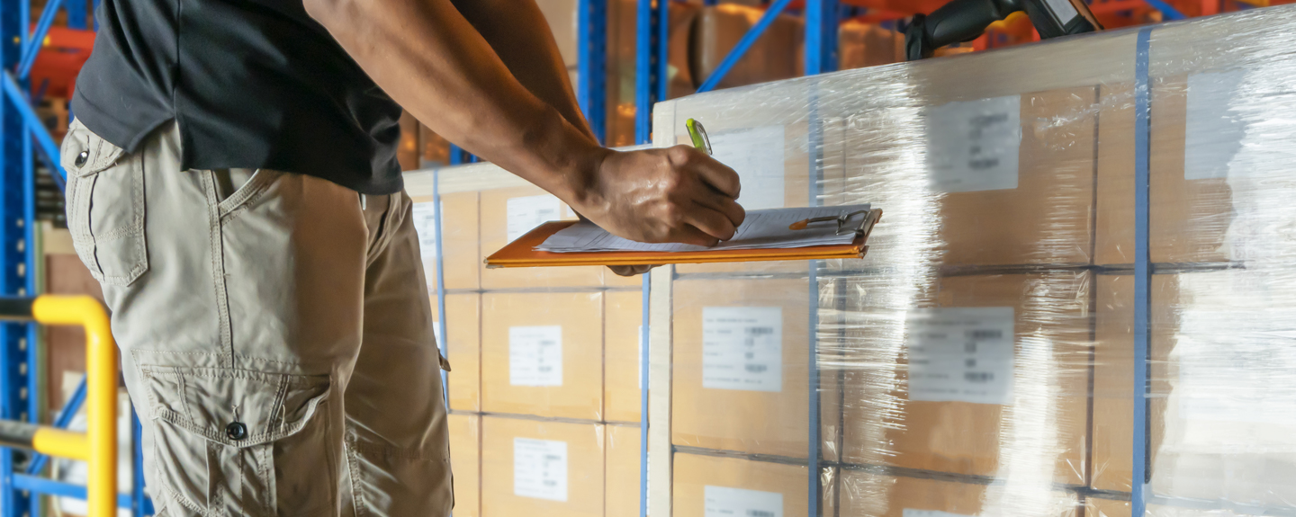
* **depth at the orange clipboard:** 855 mm.
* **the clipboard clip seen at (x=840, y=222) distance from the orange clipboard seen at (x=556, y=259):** 243 mm.
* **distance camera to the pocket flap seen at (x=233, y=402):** 799 mm.
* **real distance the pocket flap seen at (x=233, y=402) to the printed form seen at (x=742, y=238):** 435 mm.
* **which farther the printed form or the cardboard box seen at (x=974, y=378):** The cardboard box.
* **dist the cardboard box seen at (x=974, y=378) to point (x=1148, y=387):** 162 mm.
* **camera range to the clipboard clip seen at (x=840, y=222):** 852 mm.
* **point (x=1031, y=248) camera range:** 994 mm.
